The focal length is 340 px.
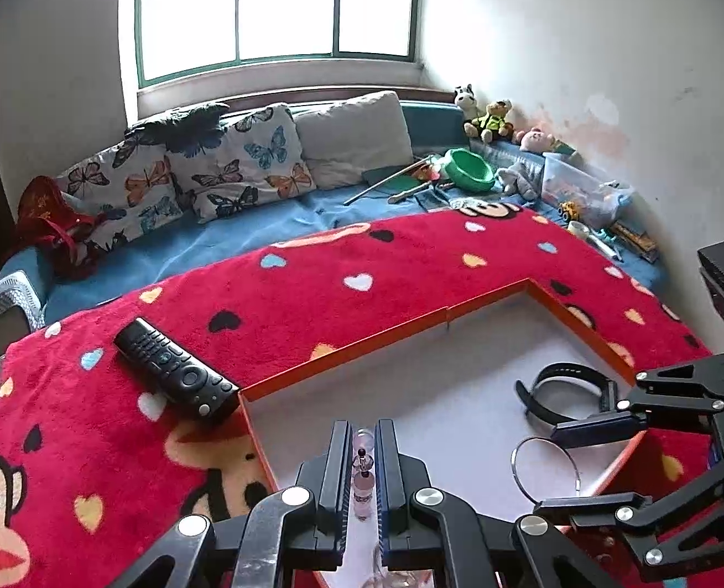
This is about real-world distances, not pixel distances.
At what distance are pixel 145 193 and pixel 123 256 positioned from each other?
0.318 metres

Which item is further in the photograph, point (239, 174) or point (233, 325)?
point (239, 174)

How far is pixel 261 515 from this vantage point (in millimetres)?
66

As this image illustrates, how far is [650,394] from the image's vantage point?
0.137 metres

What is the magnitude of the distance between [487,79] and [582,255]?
202.1 centimetres

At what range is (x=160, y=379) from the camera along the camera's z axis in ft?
0.782

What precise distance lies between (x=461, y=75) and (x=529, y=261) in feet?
7.439

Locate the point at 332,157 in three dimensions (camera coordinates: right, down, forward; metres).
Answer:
(-0.143, -0.676, 1.581)

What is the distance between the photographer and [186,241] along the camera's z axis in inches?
45.04

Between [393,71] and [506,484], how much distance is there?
110.15 inches

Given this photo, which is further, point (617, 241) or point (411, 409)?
point (617, 241)

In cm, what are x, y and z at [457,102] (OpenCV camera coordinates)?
(61.8, -130.5, 196.1)

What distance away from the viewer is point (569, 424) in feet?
0.527

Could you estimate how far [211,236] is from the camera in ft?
3.815

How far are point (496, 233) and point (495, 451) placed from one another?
1.172 feet

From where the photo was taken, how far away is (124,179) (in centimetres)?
114.9

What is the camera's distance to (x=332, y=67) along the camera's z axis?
2035mm

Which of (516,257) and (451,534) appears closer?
(451,534)

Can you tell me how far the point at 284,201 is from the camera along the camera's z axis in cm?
140.4

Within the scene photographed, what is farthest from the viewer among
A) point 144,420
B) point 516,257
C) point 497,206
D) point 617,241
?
point 617,241

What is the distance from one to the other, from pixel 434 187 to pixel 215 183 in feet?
3.221

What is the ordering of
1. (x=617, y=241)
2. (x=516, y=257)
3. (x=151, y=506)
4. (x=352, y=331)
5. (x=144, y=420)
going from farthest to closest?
1. (x=617, y=241)
2. (x=516, y=257)
3. (x=352, y=331)
4. (x=144, y=420)
5. (x=151, y=506)

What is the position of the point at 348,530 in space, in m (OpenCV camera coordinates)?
(-0.009, 0.140, 0.168)
